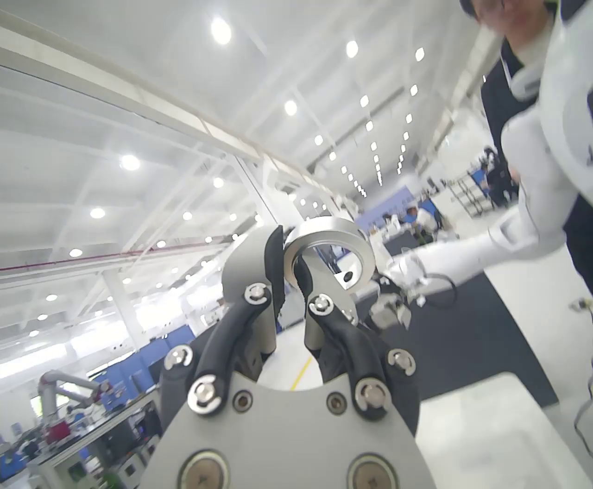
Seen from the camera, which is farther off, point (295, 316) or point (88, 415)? point (295, 316)
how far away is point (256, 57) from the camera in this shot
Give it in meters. 4.65
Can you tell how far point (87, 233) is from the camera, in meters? 5.76
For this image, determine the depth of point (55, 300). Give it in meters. 6.05
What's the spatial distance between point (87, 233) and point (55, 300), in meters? 2.42
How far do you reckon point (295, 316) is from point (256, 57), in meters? 6.56
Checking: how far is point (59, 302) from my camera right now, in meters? 6.17
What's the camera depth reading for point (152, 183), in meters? 5.76
